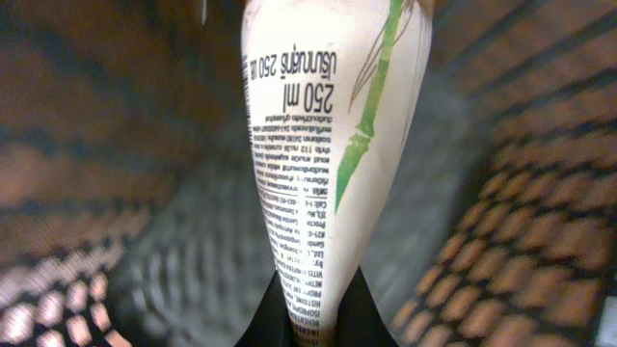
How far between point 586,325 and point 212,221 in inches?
10.59

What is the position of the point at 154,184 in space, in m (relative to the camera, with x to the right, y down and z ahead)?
(-0.121, 0.008, 0.243)

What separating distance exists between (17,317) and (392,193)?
29.0cm

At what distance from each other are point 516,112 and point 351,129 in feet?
0.873

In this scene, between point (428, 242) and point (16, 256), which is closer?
point (16, 256)

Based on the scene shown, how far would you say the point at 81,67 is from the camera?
0.122 metres

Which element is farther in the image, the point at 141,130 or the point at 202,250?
the point at 202,250

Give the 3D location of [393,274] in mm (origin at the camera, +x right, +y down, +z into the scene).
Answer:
(80, 95, 297)

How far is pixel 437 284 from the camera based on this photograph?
263 mm

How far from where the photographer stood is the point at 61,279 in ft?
0.693

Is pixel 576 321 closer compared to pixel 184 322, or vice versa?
pixel 576 321

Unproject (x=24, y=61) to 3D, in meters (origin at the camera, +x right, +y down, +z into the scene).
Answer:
(-0.094, -0.037, 0.102)

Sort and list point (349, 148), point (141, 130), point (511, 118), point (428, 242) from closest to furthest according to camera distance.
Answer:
point (349, 148)
point (141, 130)
point (511, 118)
point (428, 242)

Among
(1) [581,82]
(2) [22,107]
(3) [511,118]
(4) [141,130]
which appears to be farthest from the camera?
(3) [511,118]

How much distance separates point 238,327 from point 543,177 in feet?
0.940

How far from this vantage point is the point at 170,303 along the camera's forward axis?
0.287 meters

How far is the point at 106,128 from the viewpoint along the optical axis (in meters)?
0.157

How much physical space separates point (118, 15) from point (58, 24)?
23mm

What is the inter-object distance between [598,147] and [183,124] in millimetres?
282

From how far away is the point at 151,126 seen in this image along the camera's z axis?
0.626ft

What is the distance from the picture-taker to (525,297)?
0.192m

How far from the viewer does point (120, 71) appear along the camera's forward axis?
0.462 feet

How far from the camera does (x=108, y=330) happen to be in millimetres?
258
